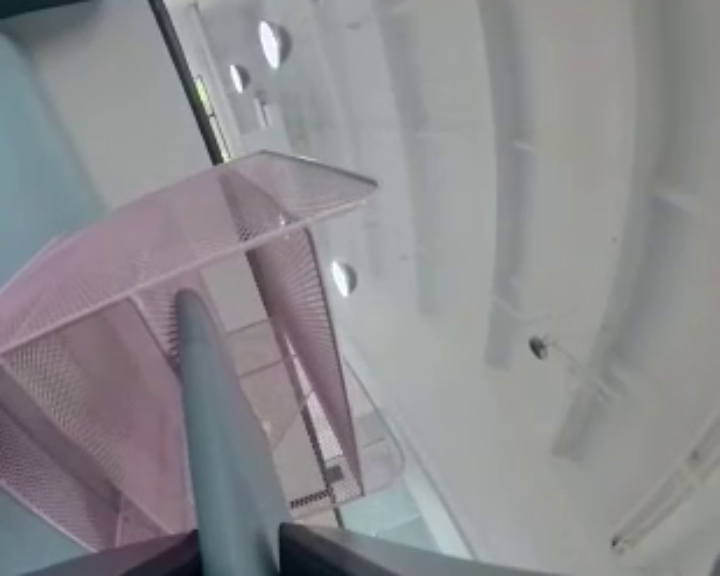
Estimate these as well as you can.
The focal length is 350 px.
point 101,507 or point 147,122 nearer to camera point 101,507
Point 78,490 or point 106,38, which one's closer? point 78,490
Tell me the distance between the camera and point 140,64. [inches] approx. 19.6 in
How much distance separates the camera from point 129,294 in inches? approx. 5.0 in
